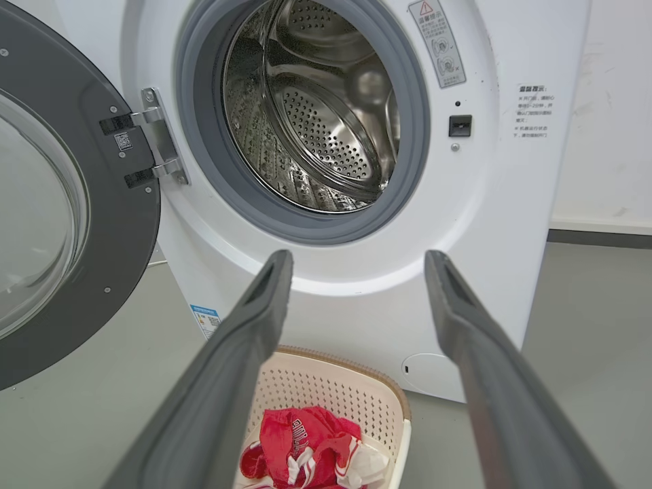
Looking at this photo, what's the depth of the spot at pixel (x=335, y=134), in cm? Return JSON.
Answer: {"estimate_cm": 79.5}
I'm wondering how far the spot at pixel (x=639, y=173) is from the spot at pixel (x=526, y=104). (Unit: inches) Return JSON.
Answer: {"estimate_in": 29.6}
